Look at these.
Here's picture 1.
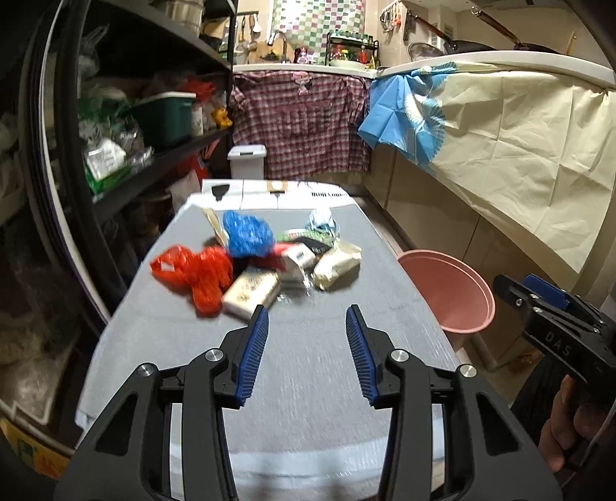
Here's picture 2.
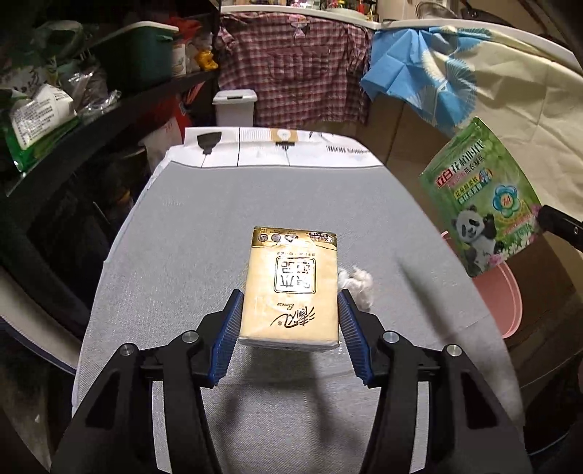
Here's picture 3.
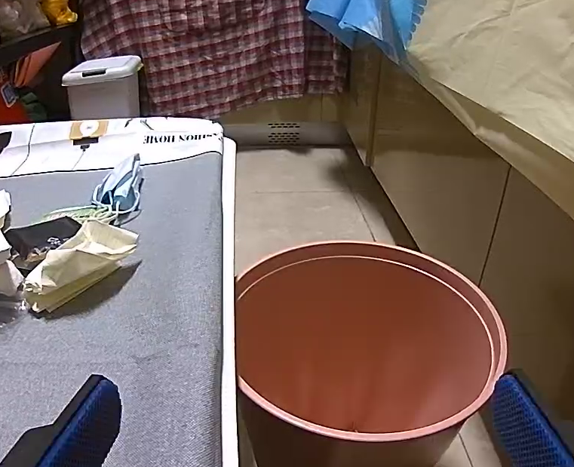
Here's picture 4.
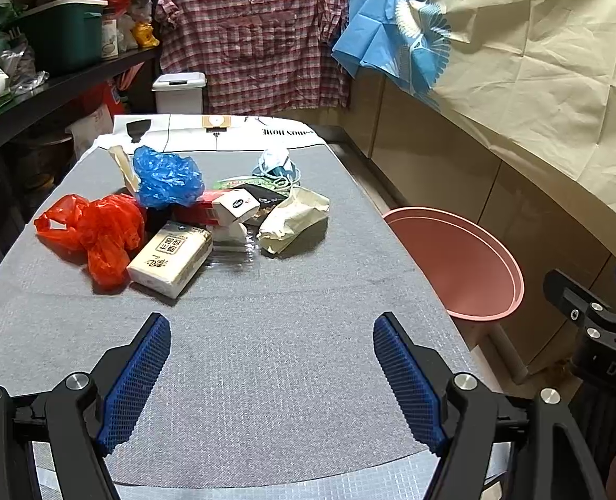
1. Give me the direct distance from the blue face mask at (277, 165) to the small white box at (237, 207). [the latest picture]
7.0 in
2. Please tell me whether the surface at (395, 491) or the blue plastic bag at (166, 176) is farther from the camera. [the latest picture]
The blue plastic bag at (166, 176)
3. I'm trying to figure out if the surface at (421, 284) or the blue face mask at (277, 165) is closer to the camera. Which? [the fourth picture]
The surface at (421, 284)
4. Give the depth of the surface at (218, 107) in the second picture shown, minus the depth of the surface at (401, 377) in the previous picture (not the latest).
11.4 in
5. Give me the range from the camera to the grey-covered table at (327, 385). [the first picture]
8.8 in
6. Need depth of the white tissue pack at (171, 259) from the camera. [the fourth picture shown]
10.6 in
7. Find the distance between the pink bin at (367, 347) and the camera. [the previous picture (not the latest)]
20.5 in
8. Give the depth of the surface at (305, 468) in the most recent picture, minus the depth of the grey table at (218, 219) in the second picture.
-4.1 in
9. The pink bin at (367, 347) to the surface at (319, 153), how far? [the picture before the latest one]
40.7 in
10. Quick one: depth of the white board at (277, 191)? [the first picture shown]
25.1 in
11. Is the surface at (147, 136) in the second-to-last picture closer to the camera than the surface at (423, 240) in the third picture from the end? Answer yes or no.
No
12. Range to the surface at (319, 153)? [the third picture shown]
58.2 in
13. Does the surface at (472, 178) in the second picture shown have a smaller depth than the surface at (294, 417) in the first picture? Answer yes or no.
Yes
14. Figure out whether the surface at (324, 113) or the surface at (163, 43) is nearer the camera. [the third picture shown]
The surface at (163, 43)
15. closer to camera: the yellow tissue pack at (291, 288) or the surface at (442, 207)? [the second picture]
The yellow tissue pack at (291, 288)
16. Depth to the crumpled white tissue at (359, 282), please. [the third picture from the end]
7.8 in
